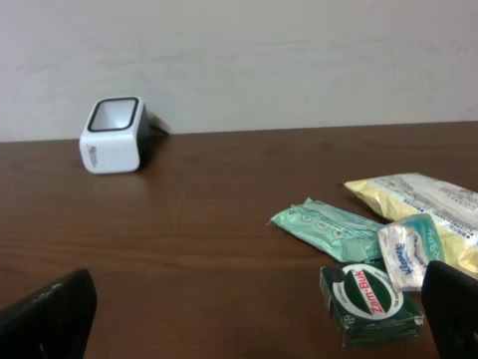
the dark green Zam-Buk ointment box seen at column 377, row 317 left/right of gripper ... right
the packet seen at column 333, row 229 z-depth ... 319 millimeters
the dark green Zam-Buk ointment box vertical displacement from end effector boresight, wrist camera ... 125 millimeters down
gripper lateral delta to the packet seen at column 333, row 229 ... 79 millimeters right
